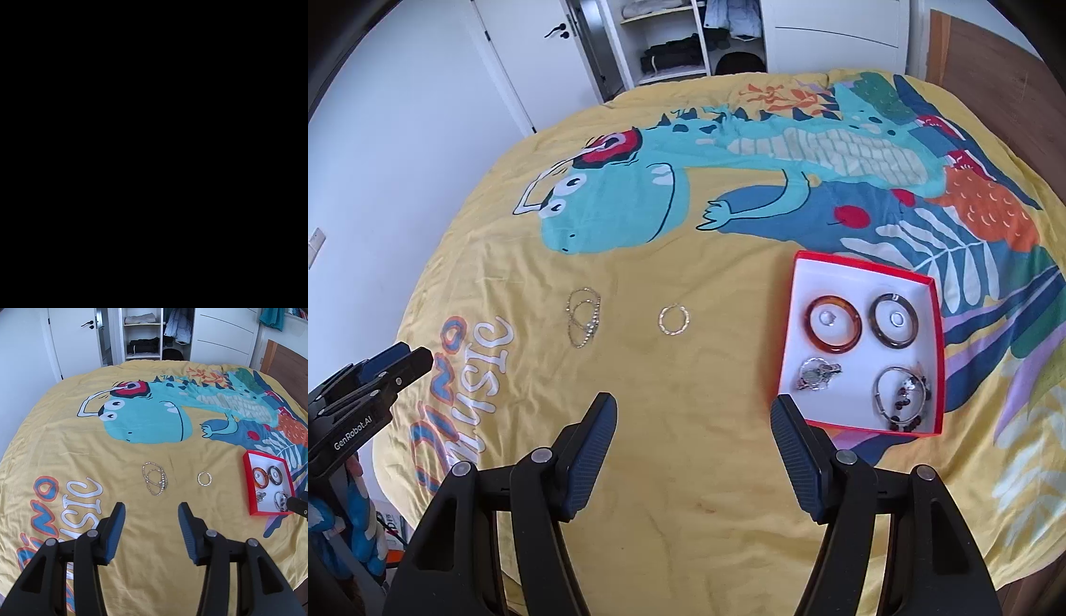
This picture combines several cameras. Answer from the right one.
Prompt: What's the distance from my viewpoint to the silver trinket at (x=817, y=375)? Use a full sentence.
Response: The estimated depth of the silver trinket at (x=817, y=375) from the camera is 306 millimeters.

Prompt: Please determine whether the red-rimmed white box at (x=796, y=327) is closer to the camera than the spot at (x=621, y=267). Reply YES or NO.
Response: YES.

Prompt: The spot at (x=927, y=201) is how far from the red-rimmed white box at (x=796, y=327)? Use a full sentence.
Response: The straight-line distance between the red-rimmed white box at (x=796, y=327) and the spot at (x=927, y=201) is 396 millimeters.

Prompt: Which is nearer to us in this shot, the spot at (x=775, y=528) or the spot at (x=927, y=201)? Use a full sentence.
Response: In the depth comparison of the spot at (x=775, y=528) and the spot at (x=927, y=201), the closer one is the spot at (x=775, y=528).

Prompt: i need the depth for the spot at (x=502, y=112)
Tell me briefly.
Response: The camera depth at the spot at (x=502, y=112) is 1404 millimeters.

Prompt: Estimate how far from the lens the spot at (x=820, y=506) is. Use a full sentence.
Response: Measured from the camera, the spot at (x=820, y=506) is 61 millimeters away.

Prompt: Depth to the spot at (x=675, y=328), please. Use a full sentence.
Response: The spot at (x=675, y=328) appears at a camera distance of 372 millimeters.

